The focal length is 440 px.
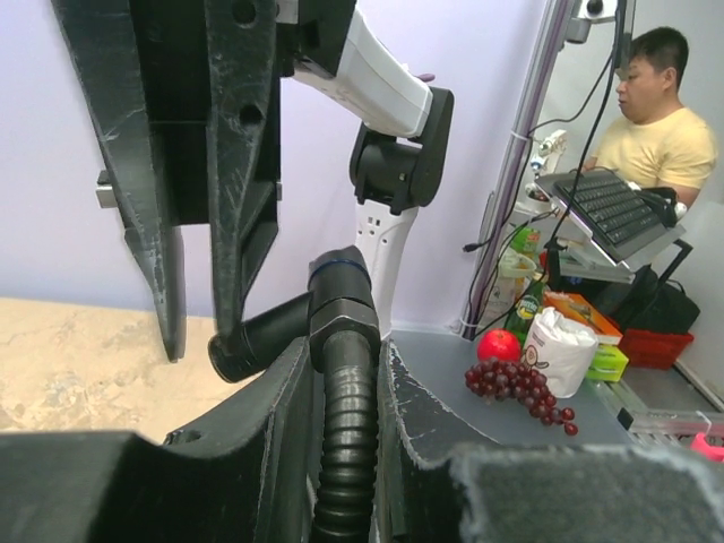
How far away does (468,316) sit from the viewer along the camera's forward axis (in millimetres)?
921

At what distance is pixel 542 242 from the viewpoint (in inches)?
48.24

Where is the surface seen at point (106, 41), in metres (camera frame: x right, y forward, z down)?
(-0.093, 0.155, -0.083)

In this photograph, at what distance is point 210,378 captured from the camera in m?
0.70

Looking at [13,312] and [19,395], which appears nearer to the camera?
[19,395]

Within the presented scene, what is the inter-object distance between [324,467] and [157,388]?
63.7 centimetres

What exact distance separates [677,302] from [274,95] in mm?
2764

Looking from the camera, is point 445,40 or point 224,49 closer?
point 224,49

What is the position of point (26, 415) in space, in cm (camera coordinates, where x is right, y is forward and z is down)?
(-45.3, 57.7, 18.6)

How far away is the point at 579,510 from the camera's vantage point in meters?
0.03

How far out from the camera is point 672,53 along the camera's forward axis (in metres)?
1.51

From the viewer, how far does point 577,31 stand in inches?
27.53

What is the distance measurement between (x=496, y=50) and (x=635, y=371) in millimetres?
2277

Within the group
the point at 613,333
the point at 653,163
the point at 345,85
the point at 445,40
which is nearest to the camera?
the point at 345,85

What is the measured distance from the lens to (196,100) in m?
0.17

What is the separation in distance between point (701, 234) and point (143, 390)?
2.81m

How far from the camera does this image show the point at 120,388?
649 mm
